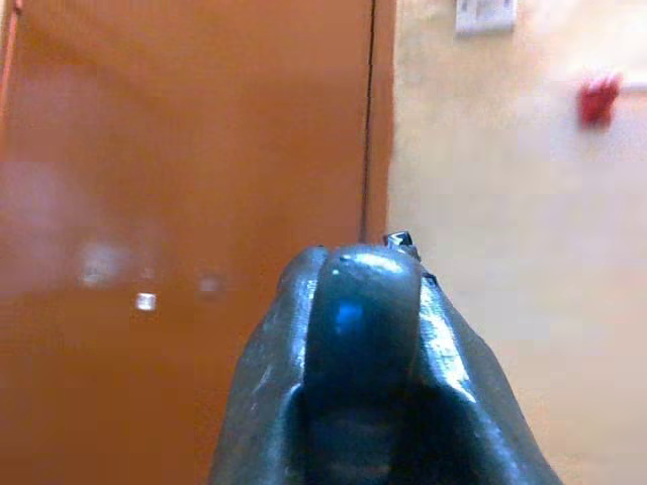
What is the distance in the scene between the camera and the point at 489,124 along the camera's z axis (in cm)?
66.9

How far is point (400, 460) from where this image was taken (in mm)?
60

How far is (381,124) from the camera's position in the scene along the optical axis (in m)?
0.68

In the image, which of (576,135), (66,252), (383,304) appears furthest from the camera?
(66,252)

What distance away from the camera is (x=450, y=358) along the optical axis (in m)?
0.06

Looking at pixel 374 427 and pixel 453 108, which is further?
pixel 453 108

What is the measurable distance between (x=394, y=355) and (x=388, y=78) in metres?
0.72

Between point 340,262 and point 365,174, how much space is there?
602 millimetres

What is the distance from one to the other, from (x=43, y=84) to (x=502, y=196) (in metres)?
0.95

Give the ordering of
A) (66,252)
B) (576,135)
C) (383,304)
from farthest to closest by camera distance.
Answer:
(66,252) → (576,135) → (383,304)

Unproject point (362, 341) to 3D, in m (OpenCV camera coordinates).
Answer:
(0.005, 0.014, 0.057)

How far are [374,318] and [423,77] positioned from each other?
2.451 ft

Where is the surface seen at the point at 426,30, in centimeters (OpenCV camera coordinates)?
(18.4, -37.1, 73.1)

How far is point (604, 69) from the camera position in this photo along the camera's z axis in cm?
63.2

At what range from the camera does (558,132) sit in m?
0.63

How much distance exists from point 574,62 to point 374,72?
31.7cm

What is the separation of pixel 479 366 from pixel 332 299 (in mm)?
25

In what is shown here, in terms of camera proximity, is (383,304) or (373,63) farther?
(373,63)

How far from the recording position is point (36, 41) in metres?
0.88

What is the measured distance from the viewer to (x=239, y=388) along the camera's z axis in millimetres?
63

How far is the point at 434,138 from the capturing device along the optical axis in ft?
2.28

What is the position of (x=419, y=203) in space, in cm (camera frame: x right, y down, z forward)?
(15.8, -5.7, 67.9)
